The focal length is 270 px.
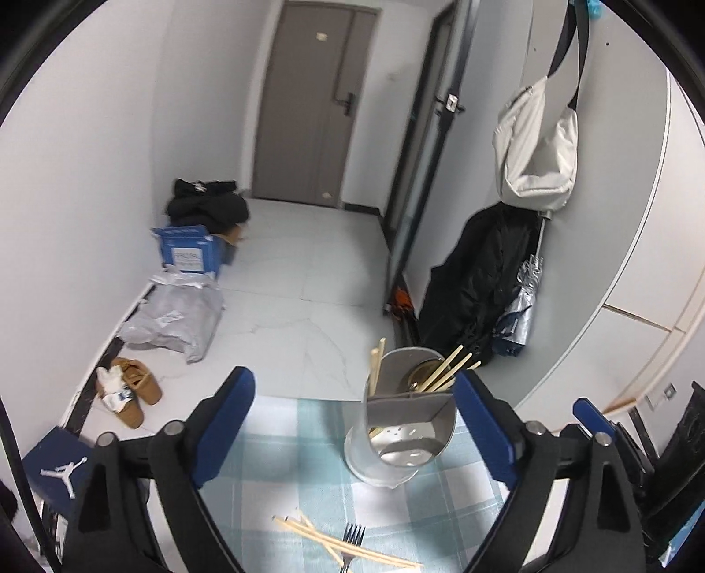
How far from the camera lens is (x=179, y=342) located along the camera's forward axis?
80.8 cm

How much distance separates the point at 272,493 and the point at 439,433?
229mm

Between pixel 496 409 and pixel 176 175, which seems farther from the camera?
pixel 176 175

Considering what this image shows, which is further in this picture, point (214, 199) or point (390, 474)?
point (214, 199)

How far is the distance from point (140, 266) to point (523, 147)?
1.370 metres

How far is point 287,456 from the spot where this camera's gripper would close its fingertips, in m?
0.285

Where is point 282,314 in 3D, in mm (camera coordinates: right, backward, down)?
(-313, -1193, 61)

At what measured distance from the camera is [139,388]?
2.066ft

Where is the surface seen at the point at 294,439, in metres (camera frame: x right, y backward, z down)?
(-0.083, -0.352, 0.201)

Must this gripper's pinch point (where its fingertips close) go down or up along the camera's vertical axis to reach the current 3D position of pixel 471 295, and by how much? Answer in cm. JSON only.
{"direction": "up", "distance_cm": 4.7}

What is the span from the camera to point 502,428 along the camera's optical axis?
0.228 feet

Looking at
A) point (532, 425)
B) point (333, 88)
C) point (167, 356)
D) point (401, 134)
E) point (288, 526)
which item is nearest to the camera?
point (532, 425)

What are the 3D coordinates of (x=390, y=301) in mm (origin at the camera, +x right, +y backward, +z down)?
(181, -1273, 2)

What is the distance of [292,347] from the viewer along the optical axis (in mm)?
1056

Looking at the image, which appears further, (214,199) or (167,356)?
(214,199)

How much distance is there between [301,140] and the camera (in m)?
2.063

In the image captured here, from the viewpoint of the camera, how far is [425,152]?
1.295 meters

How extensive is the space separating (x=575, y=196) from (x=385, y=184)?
2135 mm

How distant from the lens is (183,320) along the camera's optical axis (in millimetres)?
838

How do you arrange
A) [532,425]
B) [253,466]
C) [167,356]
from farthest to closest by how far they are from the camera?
[167,356], [253,466], [532,425]

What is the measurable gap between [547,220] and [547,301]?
18.5 centimetres

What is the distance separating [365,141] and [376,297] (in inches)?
59.66

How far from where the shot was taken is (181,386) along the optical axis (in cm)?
77.7

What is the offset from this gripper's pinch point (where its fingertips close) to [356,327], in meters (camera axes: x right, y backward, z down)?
(0.021, -1.094, 0.084)

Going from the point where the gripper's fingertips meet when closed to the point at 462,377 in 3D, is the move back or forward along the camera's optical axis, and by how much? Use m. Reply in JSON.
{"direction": "back", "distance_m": 0.028}

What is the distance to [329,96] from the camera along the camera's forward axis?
1.821m

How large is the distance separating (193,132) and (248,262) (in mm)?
851
